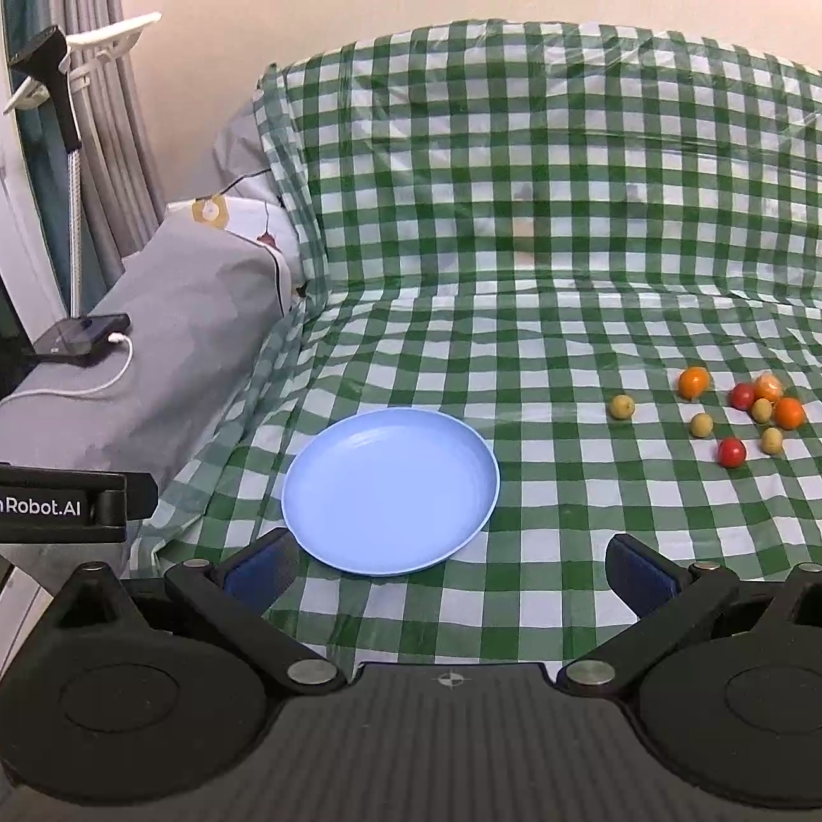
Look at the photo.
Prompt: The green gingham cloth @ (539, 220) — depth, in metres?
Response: 0.677

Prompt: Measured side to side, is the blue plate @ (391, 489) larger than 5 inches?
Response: Yes.

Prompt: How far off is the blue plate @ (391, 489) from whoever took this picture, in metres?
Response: 0.434

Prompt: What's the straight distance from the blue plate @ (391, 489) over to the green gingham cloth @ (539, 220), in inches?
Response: 19.1

